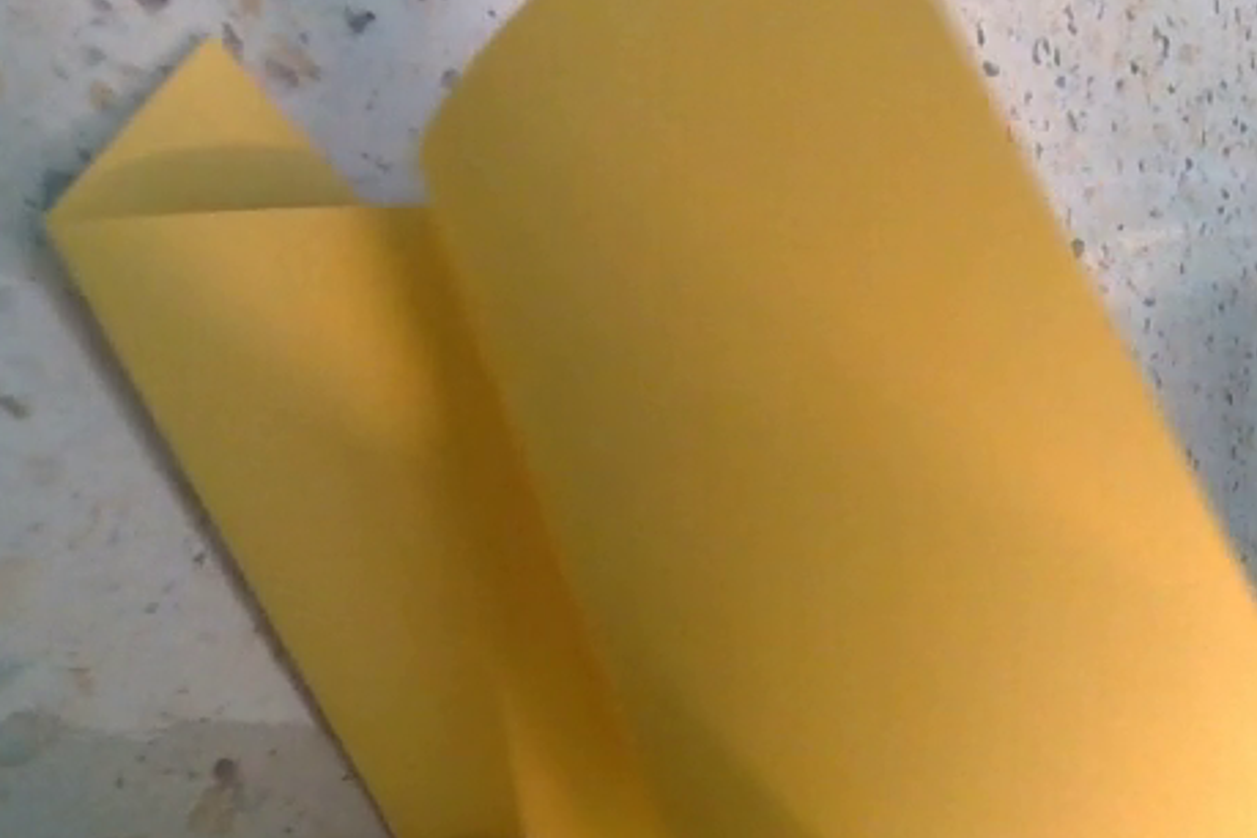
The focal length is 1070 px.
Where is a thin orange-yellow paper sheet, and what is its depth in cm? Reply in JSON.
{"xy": [702, 494], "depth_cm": 7.2}
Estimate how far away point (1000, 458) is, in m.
0.065
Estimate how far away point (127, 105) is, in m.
0.075
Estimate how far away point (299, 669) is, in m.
0.083
